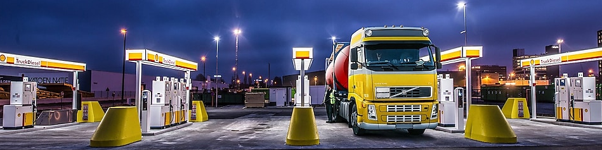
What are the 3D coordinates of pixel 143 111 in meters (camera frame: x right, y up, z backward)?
(-4.97, -1.16, -12.09)

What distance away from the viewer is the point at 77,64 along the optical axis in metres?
17.6

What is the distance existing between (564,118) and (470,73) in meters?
5.69

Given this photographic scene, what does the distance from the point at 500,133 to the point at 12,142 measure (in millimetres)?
13284

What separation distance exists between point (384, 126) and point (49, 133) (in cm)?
1134

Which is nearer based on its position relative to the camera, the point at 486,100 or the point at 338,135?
the point at 338,135

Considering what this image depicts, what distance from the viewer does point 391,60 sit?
35.3ft

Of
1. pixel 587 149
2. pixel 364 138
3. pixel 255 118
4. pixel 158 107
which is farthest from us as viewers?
pixel 255 118

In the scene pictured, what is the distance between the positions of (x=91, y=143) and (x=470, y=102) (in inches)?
469

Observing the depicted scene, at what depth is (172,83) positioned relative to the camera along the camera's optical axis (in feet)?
46.1

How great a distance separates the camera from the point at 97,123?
17147 millimetres

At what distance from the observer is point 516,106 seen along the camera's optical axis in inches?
752

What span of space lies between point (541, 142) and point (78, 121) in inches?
728

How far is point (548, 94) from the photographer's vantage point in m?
41.1

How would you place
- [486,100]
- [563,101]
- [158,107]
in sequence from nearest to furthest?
[158,107]
[563,101]
[486,100]

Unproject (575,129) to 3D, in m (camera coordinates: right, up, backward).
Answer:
(9.78, -1.95, -13.63)

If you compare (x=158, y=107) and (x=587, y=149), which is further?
(x=158, y=107)

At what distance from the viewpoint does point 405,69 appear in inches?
413

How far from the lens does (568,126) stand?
48.7 feet

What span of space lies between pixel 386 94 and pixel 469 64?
4801 millimetres

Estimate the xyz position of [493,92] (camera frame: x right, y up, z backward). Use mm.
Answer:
(24271, -2235, -48102)

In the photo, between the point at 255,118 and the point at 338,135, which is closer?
the point at 338,135

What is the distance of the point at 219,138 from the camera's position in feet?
37.4
